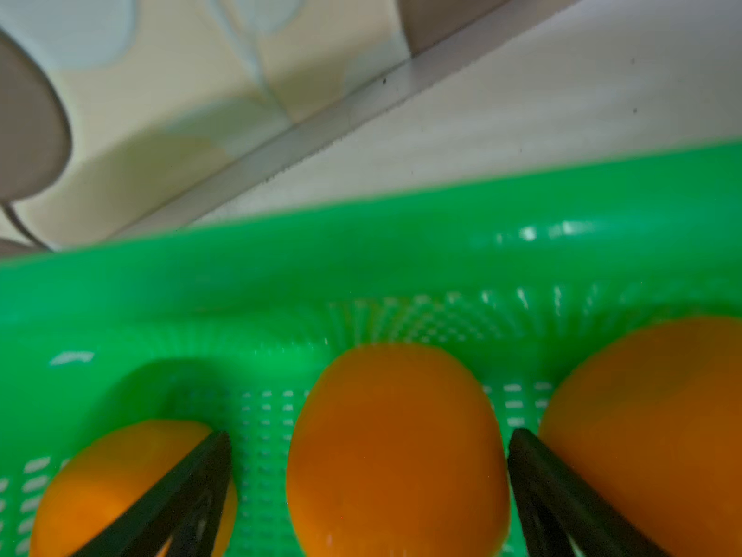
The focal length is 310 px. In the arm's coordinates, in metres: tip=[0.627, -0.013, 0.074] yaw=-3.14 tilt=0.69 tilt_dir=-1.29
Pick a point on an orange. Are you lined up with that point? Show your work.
Orange: at (395, 463)
Spot straight below the gripper: (367, 450)
Offset right in the picture ≈ 0.010 m
Offset up in the picture ≈ 0.000 m
Picture right, in the arm's axes = (cos(yaw), sin(yaw)) = (cos(-3.14), sin(-3.14)) = (-1.000, -0.002)
Picture up, in the arm's axes = (-sin(yaw), cos(yaw)) = (0.002, -1.000)
Move = offset right × picture right + offset up × picture up = 0.010 × (-1.000, -0.002) + 0.000 × (0.002, -1.000) = (-0.010, 0.000) m
New position = tip + move = (0.627, -0.013) + (-0.010, 0.000) = (0.617, -0.013) m
Length of the move = √((-0.010)² + 0.000²) = 0.010 m
Lined up (within 0.02 m)? 0.010 < 0.02, so yes
